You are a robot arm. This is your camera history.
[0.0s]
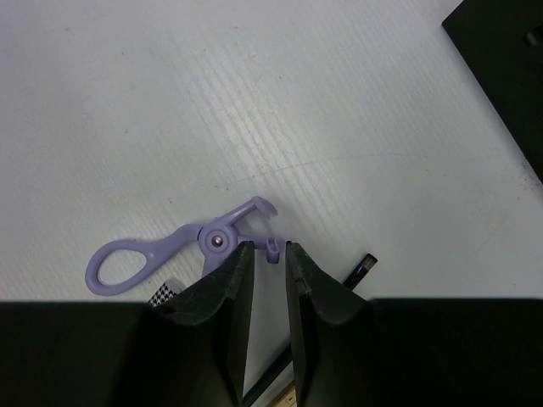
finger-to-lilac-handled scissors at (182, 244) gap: 46 mm
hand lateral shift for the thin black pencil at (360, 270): 46 mm right
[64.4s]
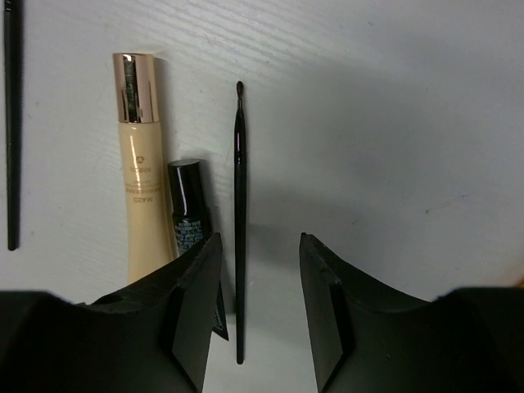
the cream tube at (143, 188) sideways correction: 54 mm left
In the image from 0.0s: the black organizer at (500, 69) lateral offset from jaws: 108 mm right
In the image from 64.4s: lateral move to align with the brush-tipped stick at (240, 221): 10 mm left
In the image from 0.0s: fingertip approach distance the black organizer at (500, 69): 67 mm
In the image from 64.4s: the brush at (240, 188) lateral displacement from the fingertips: 10 mm left
